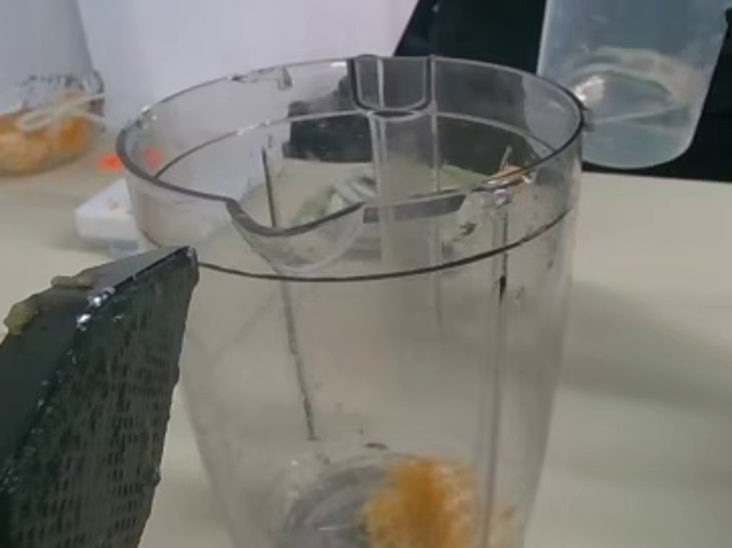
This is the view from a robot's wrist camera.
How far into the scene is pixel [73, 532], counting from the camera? 67 mm
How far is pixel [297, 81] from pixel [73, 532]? 221 mm
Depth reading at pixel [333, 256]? 174 mm
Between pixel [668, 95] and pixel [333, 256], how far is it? 257 mm
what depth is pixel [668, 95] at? 366 mm
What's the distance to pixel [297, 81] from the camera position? 269 mm
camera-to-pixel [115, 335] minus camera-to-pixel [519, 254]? -117 mm
